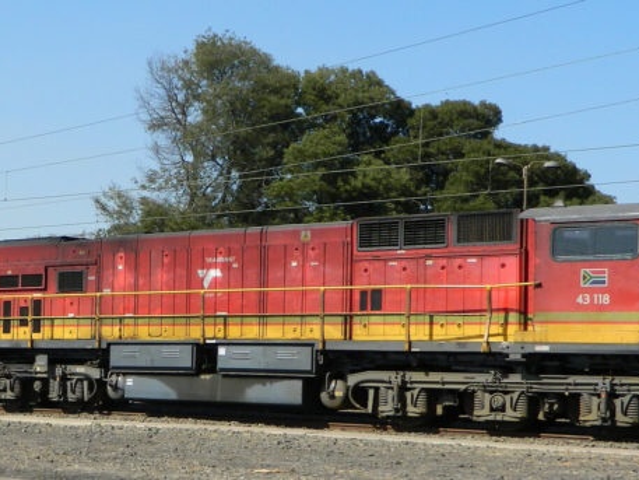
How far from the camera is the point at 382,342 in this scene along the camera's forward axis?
1774cm

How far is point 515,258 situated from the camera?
17.2 meters

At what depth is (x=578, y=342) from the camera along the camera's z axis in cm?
1633

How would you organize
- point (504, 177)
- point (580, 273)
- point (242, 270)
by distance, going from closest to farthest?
point (580, 273) < point (242, 270) < point (504, 177)

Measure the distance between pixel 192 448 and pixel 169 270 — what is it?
6143mm

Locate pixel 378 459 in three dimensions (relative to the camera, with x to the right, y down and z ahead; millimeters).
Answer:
(671, 2545, 13949)

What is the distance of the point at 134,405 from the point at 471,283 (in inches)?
340

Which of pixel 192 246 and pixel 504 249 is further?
pixel 192 246

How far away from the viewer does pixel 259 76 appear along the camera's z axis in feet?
155

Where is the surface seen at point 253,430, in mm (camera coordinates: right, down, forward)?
(-973, 2821, 17613)

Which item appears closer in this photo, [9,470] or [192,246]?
[9,470]

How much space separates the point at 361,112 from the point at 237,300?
28434mm

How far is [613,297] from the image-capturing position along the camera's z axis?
16196mm

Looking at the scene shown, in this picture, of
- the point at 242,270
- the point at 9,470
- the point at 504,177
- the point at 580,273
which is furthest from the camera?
the point at 504,177

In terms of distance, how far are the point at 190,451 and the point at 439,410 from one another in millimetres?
4450

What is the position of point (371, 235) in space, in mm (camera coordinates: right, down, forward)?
(787, -65, 18579)

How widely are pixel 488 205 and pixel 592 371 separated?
25.3 meters

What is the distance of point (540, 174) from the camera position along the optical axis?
45.9 meters

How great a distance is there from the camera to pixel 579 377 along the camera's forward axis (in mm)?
16447

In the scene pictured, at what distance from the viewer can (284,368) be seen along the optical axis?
18.5 m

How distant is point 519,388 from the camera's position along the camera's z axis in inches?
659

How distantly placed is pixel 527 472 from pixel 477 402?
14.2 ft
